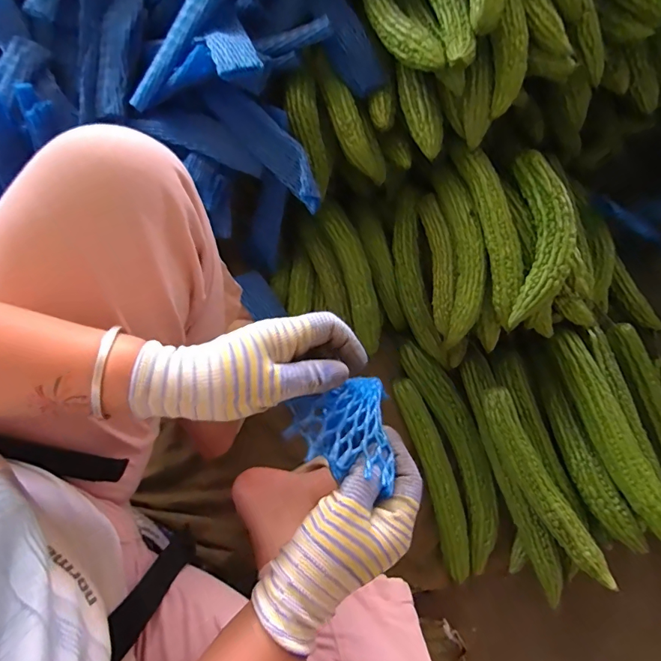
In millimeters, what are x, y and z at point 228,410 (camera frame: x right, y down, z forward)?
(-67, 52, 278)

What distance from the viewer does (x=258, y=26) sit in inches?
25.28

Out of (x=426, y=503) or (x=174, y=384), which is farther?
(x=426, y=503)

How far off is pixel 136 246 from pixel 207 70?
1.175 ft

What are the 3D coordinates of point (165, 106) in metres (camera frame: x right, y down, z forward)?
(-0.241, -0.329, 0.623)

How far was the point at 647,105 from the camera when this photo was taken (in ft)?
2.116

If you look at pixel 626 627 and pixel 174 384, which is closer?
pixel 174 384

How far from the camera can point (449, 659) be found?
0.569m

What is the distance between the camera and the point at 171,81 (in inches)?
22.47

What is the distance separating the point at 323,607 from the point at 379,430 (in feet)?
0.392

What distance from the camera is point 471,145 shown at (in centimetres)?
57.4

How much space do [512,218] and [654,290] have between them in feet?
1.325

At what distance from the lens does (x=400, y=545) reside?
0.284 meters

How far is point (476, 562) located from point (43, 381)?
57.8 cm

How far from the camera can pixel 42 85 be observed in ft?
2.105

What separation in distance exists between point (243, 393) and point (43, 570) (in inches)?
5.86

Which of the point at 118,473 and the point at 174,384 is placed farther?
the point at 118,473

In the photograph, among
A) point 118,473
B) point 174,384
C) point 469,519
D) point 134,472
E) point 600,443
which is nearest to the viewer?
point 174,384

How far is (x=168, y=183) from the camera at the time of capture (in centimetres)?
33.2

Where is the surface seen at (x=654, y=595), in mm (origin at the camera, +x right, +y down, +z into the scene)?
(453, 370, 594)

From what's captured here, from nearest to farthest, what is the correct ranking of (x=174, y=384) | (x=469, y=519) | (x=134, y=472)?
(x=174, y=384) < (x=134, y=472) < (x=469, y=519)

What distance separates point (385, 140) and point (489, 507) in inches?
21.86

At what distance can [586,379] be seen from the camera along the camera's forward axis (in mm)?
580
